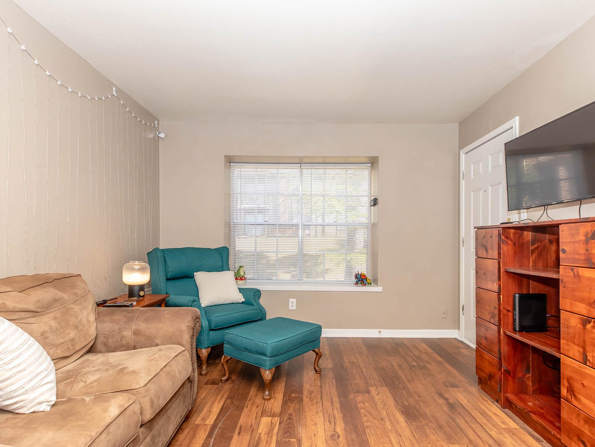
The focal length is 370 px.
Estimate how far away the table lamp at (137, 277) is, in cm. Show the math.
Edge pixels: (135, 260), (135, 298)
Real size ≈ 29.7 cm
Size in the image = 298 - 260 = 38 px
Depth = focal length × real size / size in the image = 370 × 29.7 / 38 = 289.2 cm
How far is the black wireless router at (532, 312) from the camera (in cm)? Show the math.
Edge pixels: (530, 293), (530, 332)
Real size ≈ 24.4 cm
Size in the image = 332 - 293 = 39 px
Depth = focal length × real size / size in the image = 370 × 24.4 / 39 = 231.5 cm
